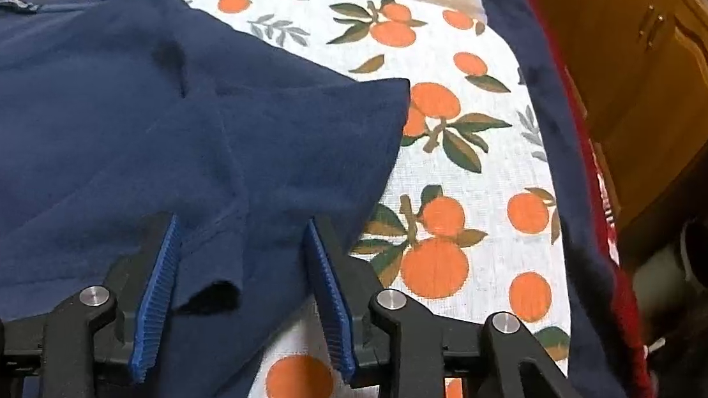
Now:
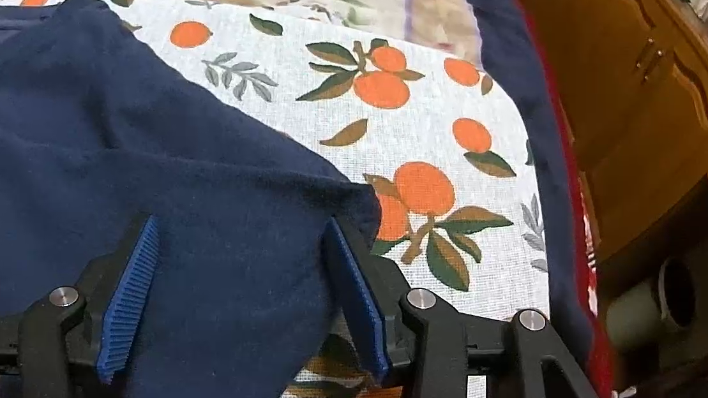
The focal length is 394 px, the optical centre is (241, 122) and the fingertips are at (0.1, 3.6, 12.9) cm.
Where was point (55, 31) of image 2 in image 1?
[120, 6]
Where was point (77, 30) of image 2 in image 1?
[141, 2]
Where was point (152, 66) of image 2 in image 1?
[210, 22]
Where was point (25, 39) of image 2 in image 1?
[92, 15]
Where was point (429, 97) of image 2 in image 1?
[432, 38]
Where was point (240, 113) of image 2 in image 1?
[286, 52]
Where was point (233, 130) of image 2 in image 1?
[282, 61]
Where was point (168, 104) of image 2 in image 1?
[228, 47]
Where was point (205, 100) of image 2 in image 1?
[257, 44]
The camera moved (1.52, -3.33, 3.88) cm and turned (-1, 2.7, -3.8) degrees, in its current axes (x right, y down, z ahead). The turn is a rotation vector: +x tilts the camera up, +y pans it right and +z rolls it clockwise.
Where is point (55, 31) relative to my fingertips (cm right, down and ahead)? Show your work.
Match in image 1: (120, 6)
Lens distortion: too large to triangulate
Depth ~ 17.9 cm
Right of the camera ~ -9.3 cm
Down from the camera ~ -4.6 cm
Offset = (right, down, depth) - fingertips = (-9.3, -4.6, 17.9) - (0.1, 3.6, 12.9) = (-9.4, -8.2, 5.0) cm
Between the fingers? no
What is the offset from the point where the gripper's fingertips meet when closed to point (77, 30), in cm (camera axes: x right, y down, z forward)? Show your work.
Match in image 1: (141, 2)
Lens distortion: too large to triangulate
Depth ~ 17.7 cm
Right of the camera ~ -8.0 cm
Down from the camera ~ -4.5 cm
Offset = (right, down, depth) - fingertips = (-8.0, -4.5, 17.7) - (0.1, 3.6, 12.9) = (-8.1, -8.1, 4.8) cm
Between the fingers? no
